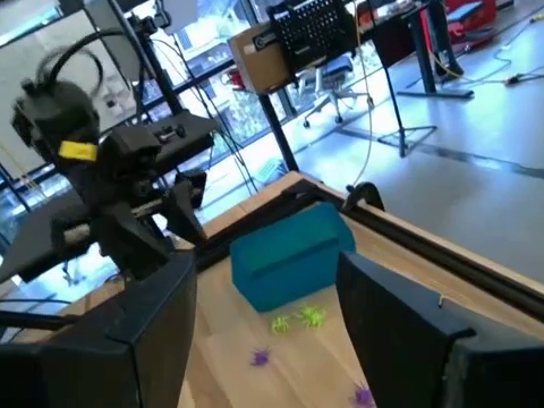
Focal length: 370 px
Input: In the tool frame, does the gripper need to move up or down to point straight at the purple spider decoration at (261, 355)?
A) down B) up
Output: A)
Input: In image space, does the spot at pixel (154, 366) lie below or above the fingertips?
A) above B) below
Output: B)
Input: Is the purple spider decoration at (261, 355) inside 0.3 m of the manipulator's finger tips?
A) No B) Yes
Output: A)
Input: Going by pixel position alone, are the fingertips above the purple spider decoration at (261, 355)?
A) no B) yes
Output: B)
